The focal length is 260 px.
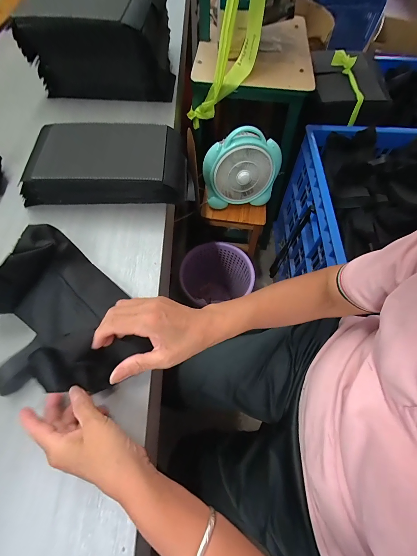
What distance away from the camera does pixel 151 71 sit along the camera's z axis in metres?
0.597

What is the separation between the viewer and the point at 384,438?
253 millimetres

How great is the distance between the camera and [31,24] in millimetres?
507

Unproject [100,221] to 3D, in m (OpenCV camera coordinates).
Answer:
(-0.201, -0.104, 0.483)

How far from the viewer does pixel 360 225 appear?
0.702 meters

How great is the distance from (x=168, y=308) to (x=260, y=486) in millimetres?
343

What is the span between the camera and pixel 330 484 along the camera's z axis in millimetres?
316

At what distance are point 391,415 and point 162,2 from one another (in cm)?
101.3

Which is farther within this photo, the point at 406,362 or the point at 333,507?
the point at 333,507

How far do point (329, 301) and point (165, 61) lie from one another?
742 mm

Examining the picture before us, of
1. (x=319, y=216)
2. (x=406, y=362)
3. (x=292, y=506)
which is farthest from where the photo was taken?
(x=319, y=216)

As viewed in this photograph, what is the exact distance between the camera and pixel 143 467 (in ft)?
0.879

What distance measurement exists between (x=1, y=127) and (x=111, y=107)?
0.282 meters

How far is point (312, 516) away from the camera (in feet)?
1.200

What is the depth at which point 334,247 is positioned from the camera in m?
0.671

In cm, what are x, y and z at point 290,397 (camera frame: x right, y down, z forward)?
(13.8, 20.1, 44.0)

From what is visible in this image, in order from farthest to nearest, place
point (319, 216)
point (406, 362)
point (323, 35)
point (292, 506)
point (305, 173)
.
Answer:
point (323, 35) > point (305, 173) > point (319, 216) > point (292, 506) > point (406, 362)

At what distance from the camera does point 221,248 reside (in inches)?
40.03

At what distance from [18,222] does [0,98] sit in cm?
38.3

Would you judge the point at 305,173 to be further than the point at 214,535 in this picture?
Yes

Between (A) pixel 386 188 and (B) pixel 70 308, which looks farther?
(A) pixel 386 188

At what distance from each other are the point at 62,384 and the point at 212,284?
3.050 feet

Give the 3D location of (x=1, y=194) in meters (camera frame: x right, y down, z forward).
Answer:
(-0.402, -0.163, 0.508)
